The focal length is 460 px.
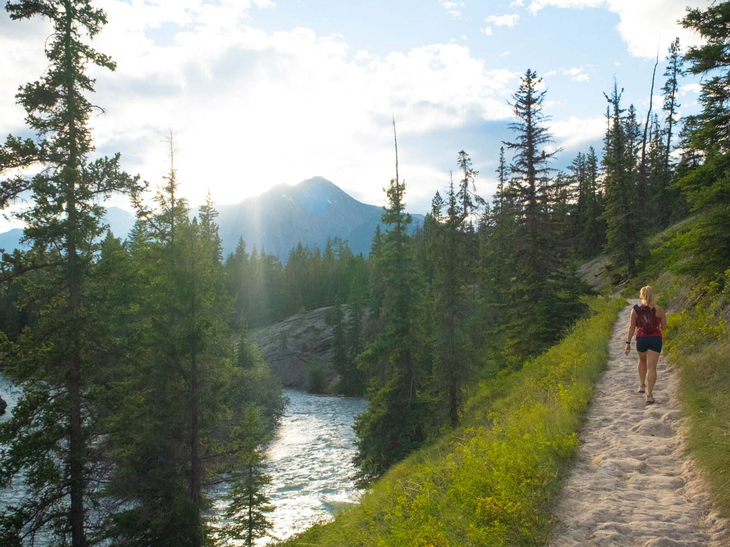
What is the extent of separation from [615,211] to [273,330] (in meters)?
59.4

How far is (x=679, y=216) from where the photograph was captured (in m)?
34.8

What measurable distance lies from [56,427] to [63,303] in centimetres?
331

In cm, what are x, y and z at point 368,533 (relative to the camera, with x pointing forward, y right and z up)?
(836, 11, -470)

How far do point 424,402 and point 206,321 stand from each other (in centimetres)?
1306

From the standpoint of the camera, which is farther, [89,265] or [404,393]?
[404,393]

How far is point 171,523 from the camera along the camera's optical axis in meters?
16.4

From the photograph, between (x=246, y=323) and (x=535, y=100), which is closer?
(x=535, y=100)

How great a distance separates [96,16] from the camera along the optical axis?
13595 millimetres

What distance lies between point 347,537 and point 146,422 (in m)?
10.5

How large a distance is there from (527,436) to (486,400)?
1288 cm

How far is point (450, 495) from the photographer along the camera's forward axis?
23.3 feet

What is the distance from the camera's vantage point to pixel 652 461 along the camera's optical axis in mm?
6811

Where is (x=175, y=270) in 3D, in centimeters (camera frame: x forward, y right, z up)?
(1765, -686, 10)

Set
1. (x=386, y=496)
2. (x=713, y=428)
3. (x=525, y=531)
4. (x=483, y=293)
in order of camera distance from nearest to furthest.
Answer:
(x=525, y=531) → (x=713, y=428) → (x=386, y=496) → (x=483, y=293)

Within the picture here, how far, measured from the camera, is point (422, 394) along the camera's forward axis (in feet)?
82.0

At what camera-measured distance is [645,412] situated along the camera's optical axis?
8729 millimetres

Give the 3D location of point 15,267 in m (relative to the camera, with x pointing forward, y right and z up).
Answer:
(12.50, -8.81, 0.14)

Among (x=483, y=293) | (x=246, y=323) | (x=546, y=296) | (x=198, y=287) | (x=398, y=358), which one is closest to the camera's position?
(x=198, y=287)

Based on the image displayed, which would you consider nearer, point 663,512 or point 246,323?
point 663,512

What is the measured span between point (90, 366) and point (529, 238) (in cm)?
1972

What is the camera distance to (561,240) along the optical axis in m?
31.3

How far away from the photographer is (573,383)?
11.2 m
